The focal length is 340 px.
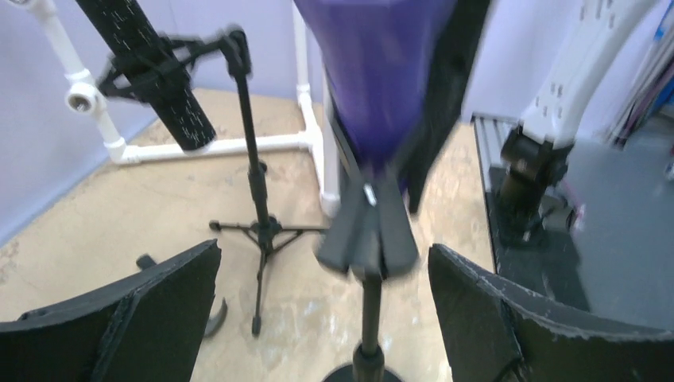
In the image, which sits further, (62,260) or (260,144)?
(260,144)

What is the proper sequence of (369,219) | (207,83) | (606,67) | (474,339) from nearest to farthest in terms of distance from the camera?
(474,339)
(369,219)
(606,67)
(207,83)

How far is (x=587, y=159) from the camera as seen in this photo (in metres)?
0.691

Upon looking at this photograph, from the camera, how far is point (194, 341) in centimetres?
12.2

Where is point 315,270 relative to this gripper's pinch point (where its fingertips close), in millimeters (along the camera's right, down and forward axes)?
(-30, 82, 329)

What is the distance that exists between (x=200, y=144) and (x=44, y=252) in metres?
0.342

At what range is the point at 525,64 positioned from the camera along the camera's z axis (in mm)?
714

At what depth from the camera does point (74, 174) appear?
605 millimetres

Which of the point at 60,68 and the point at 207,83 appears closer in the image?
the point at 60,68

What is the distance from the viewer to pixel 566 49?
419mm

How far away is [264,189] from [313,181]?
22.5cm

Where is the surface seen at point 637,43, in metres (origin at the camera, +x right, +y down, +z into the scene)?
(0.560, -0.285, 0.641)

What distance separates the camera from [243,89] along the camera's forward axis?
0.313 m

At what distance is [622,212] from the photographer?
1.886 feet

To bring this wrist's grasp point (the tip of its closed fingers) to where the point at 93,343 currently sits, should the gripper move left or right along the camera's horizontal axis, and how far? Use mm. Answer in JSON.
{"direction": "left", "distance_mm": 45}

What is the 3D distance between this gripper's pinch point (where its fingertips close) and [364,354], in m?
0.133

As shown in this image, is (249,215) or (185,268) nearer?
(185,268)

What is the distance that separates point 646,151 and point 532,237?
42.8cm

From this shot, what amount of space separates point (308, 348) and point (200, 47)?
1.087 ft

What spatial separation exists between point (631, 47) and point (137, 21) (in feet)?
2.704

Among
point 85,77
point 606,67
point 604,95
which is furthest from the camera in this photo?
point 604,95

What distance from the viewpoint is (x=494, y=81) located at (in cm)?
75.1

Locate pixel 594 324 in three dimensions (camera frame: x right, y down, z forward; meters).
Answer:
(0.050, 0.026, 0.067)

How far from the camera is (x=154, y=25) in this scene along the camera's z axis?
76.0cm

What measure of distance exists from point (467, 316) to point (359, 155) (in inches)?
2.85

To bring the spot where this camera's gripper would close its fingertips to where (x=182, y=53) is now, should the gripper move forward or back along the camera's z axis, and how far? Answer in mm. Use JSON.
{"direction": "forward", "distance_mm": 157}

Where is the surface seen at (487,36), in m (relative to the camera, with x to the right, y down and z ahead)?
(0.299, -0.324, 0.698)
